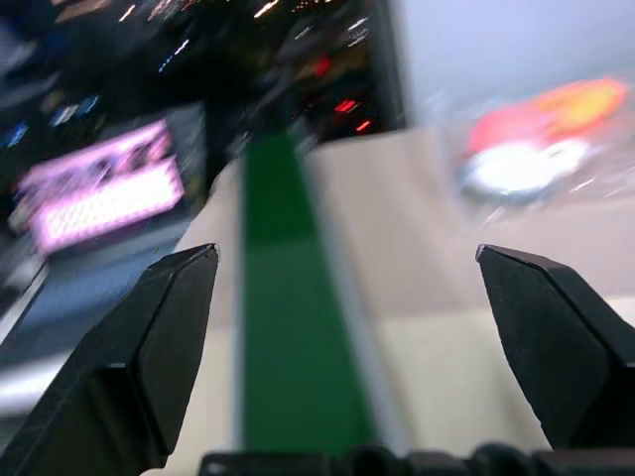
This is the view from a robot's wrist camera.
| farther-by the spot at (66,161) vs the spot at (175,419) (millimeters) | 711 |
| distance camera to the spot at (82,189) (millimeters) | 784 |
| viewer distance to the spot at (95,204) (millimeters) | 785 |
| lens-to-spot at (162,282) distance (millimeters) | 77 |
| the spot at (99,244)-the spot at (467,185) closer to camera | spot at (467,185) |
| d(the spot at (99,244), the spot at (82,189)) (millimeters) | 114 |
